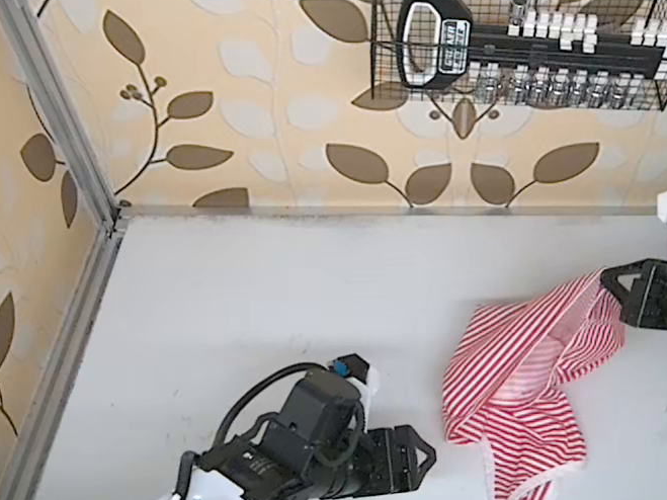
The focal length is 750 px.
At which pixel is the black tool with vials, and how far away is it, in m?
(529, 52), 0.851 m
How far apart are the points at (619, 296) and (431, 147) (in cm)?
48.2
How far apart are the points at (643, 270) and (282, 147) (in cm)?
65.5
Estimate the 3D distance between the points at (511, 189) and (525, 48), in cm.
41.3
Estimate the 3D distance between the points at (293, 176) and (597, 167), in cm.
49.1
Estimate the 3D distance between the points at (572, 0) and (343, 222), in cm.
49.4
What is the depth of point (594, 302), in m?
0.814
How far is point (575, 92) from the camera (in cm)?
89.8
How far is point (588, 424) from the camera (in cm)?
99.3
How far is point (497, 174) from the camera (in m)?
1.211
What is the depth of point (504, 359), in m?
0.905
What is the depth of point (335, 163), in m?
1.192
